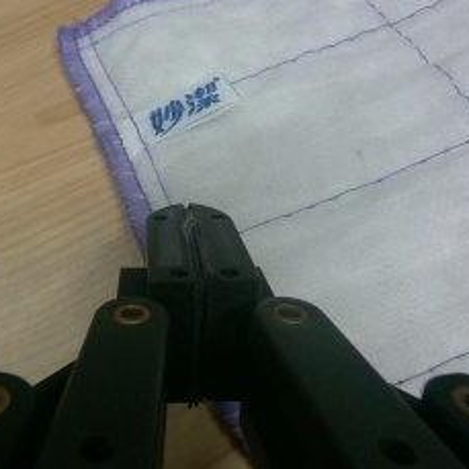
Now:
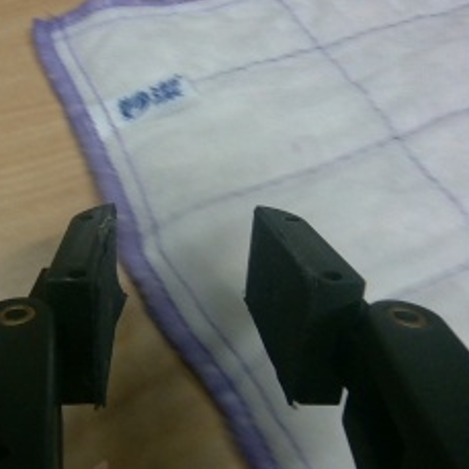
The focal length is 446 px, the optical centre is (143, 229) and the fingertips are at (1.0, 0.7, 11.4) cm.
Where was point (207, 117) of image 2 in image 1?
[251, 124]
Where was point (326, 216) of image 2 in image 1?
[398, 238]
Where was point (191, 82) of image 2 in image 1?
[232, 84]
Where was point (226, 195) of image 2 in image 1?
[272, 218]
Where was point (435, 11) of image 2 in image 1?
out of view
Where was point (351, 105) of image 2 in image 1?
[430, 94]
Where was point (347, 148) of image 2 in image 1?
[424, 150]
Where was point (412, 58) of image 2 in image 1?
out of view
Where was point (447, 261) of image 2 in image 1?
out of view
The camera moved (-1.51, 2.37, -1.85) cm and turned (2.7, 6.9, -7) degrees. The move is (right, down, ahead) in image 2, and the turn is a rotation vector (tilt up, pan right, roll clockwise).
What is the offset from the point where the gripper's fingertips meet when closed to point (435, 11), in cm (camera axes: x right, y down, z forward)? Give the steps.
Same point in image 1: out of view, so can't triangulate
Estimated depth ≈ 18.2 cm
Right of the camera = (x - centre x) · depth / focal length = (435 - 143) · 18.2 / 446 = 11.9 cm
Down from the camera = (y - centre y) · depth / focal length = (11 - 229) · 18.2 / 446 = -8.9 cm
Offset = (right, down, depth) - fingertips = (11.9, -8.9, 18.2) - (1.0, 0.7, 11.4) = (10.9, -9.6, 6.8) cm
Between the fingers? no
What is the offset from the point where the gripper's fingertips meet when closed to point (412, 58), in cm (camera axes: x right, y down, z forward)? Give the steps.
Same point in image 1: out of view, so can't triangulate
Estimated depth ≈ 16.8 cm
Right of the camera = (x - centre x) · depth / focal length = (412 - 143) · 16.8 / 446 = 10.1 cm
Down from the camera = (y - centre y) · depth / focal length = (58 - 229) · 16.8 / 446 = -6.4 cm
Offset = (right, down, depth) - fingertips = (10.1, -6.4, 16.8) - (1.0, 0.7, 11.4) = (9.1, -7.1, 5.4) cm
Between the fingers? no
